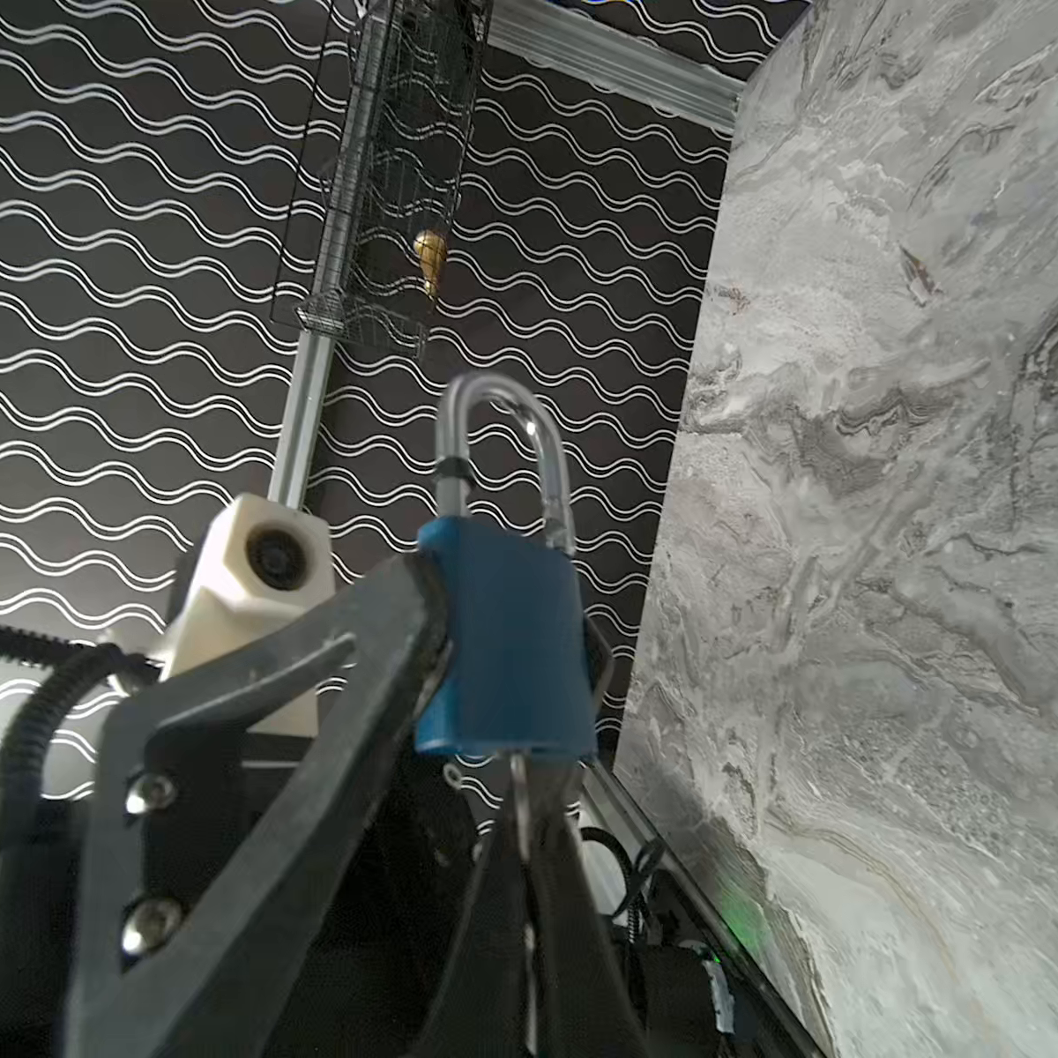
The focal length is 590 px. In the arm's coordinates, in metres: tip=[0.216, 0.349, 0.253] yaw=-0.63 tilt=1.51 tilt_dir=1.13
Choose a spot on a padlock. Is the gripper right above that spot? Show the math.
Padlock: at (510, 703)
Where the gripper would land: (524, 851)
Gap right in the image ≈ 0.018 m, after correcting for the viewing angle (in raw pixels, the point is left of the landing spot)
Gap up in the image ≈ 0.012 m
Image right, in the arm's axes = (cos(yaw), sin(yaw)) = (cos(-0.63), sin(-0.63)) = (0.808, -0.589)
Image up, in the arm's axes = (-sin(yaw), cos(yaw)) = (0.589, 0.808)
Move = gap right × image right + gap up × image up = 0.018 × (0.808, -0.589) + 0.012 × (0.589, 0.808) = (0.022, -0.001) m
Target = tip + move = (0.216, 0.349) + (0.022, -0.001) = (0.238, 0.348) m
Length of the move = √(0.022² + (-0.001)²) = 0.022 m
Lined up (within 0.02 m)? 0.022 ≥ 0.02, so no
